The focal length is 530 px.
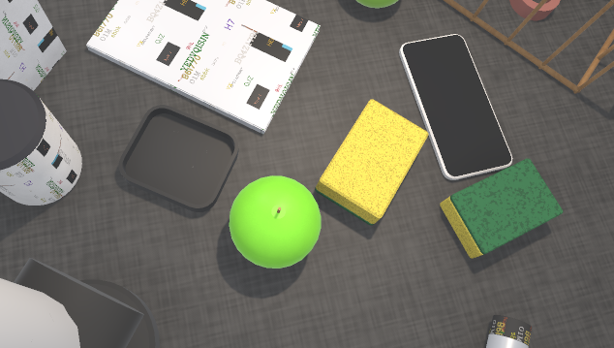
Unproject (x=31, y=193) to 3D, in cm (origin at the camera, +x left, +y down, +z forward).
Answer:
(23.0, 1.6, 43.8)

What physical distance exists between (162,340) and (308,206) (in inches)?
6.73

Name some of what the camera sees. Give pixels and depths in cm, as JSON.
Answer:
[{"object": "can", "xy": [11, 142], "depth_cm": 38.1}, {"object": "sponge", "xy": [372, 162], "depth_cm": 49.5}, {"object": "phone", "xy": [454, 107], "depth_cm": 55.3}]

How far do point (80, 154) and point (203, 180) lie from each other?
0.382 feet

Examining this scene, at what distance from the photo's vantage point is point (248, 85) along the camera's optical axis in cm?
52.8

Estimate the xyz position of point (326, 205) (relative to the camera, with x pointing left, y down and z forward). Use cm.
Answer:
(-1.9, 3.0, 51.2)

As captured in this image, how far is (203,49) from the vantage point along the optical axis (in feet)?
1.75

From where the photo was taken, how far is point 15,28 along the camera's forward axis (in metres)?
0.44

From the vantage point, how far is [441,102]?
0.55 meters

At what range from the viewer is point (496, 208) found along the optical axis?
1.635 ft

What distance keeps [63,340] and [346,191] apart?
0.27 meters

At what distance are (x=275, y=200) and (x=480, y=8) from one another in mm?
327

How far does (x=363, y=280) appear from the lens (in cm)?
49.5

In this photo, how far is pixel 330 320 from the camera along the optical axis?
480mm

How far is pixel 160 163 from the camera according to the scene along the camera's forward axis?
0.50m
